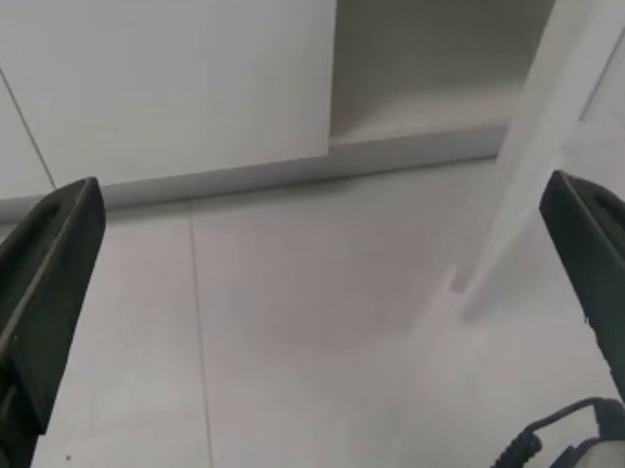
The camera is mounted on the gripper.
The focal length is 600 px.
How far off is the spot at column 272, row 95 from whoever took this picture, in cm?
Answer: 78.3 cm.
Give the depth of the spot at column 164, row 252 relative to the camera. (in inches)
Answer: 35.1 in, roughly.
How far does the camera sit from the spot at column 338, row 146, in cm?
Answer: I'd estimate 88.9 cm.
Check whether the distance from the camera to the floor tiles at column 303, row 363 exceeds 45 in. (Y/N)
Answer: N
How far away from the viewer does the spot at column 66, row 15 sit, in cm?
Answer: The camera is 62.2 cm from the spot at column 66, row 15.
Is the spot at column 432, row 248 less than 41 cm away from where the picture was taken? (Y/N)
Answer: N
